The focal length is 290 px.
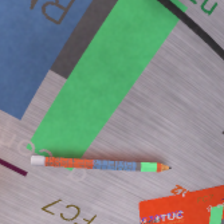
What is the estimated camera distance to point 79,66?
183 millimetres

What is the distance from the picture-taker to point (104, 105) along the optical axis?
19.5 cm

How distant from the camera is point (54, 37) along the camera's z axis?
0.570 feet

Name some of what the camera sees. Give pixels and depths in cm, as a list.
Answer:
- pencil (97, 164): 20.5 cm
- card (185, 213): 24.1 cm

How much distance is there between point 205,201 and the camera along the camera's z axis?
0.237 metres
